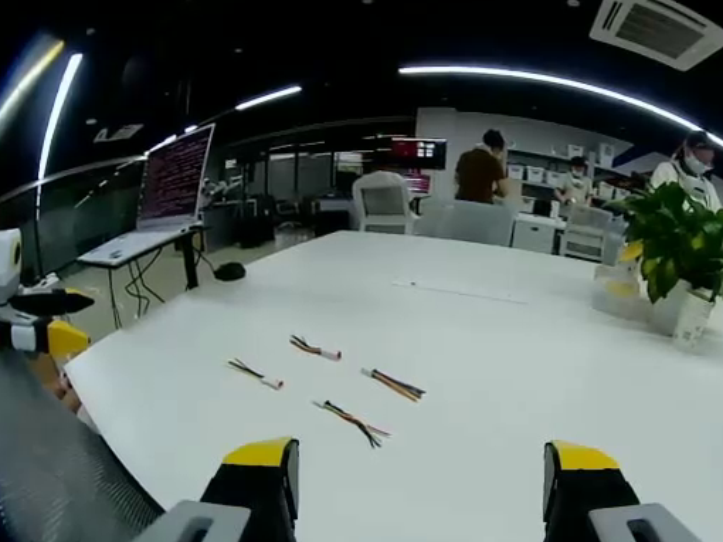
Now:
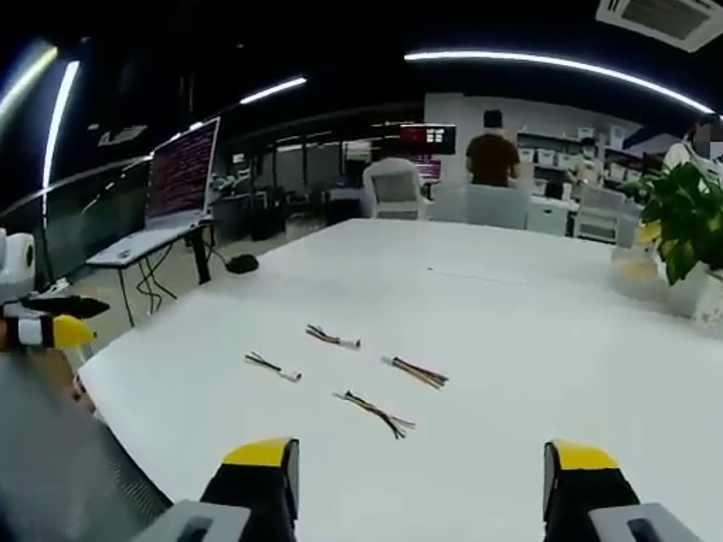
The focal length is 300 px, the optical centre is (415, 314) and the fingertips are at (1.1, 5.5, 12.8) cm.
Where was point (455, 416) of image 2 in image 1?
[434, 427]
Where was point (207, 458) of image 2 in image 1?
[193, 466]
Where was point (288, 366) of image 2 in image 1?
[270, 374]
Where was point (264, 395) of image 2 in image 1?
[246, 401]
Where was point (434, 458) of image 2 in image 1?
[410, 468]
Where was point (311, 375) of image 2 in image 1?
[292, 383]
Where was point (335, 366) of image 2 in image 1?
[315, 376]
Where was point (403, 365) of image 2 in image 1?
[382, 377]
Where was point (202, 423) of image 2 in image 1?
[186, 426]
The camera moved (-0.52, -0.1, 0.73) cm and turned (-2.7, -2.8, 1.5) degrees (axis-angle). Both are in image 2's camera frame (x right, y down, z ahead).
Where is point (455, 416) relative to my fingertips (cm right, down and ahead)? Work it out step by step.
Same point in image 1: (434, 427)
Lens distortion: small
With the camera's turn undone = (434, 427) rotated by (2.7, 2.8, -1.5) degrees = (451, 411)
Parallax in y = 411 − 416 = -5 px, too small to triangulate
Depth ≈ 27.0 cm
Right of the camera ≈ 3.8 cm
Down from the camera ≈ 9.7 cm
Offset = (right, down, depth) − fingertips = (3.8, 9.7, 27.0) − (1.1, 5.5, 12.8) = (2.7, 4.2, 14.2) cm
Would closing now pinch that exact spot? no
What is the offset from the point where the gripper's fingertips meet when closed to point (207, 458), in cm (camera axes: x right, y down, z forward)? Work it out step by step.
Same point in image 1: (193, 466)
Lens distortion: too large to triangulate
Depth ≈ 20.1 cm
Right of the camera ≈ -19.0 cm
Down from the camera ≈ 13.2 cm
Offset = (right, down, depth) − fingertips = (-19.0, 13.2, 20.1) − (1.1, 5.5, 12.8) = (-20.1, 7.7, 7.3) cm
Would closing now pinch that exact spot? no
